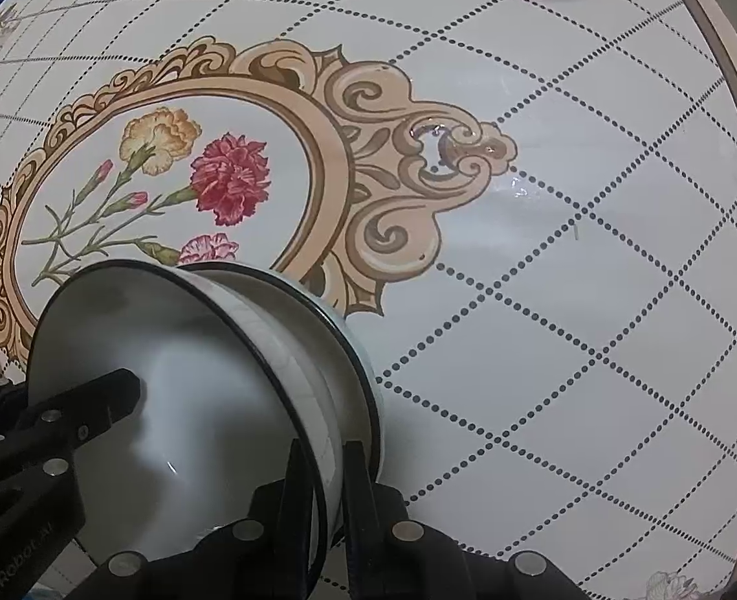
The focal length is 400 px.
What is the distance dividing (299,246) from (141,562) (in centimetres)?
14.4

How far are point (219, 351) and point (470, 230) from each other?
0.374 ft

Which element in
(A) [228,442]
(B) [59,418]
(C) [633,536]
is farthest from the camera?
(C) [633,536]

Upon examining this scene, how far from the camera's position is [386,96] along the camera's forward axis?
17.4cm

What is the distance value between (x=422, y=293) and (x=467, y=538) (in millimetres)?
122

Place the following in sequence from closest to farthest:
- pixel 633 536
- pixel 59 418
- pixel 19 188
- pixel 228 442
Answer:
pixel 59 418 → pixel 228 442 → pixel 633 536 → pixel 19 188

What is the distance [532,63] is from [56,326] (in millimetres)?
231

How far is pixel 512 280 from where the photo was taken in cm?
16.7

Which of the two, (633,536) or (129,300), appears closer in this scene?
(129,300)

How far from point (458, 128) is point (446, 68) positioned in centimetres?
3.5

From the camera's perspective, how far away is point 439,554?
0.207 ft

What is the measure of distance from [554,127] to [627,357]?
11.3 cm

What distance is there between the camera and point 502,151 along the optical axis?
0.168 m

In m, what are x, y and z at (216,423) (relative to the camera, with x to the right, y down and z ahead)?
(-0.052, 0.042, 0.125)

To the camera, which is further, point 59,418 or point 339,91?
point 339,91

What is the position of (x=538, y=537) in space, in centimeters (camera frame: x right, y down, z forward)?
(9.1, 11.6, 16.4)

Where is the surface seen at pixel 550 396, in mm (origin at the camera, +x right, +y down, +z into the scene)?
(84, 41, 165)

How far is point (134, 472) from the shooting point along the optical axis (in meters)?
0.125

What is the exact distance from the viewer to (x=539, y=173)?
166 millimetres

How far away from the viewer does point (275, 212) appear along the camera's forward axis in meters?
0.179

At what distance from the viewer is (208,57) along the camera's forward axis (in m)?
0.184

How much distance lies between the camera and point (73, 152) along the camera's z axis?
19.4 cm
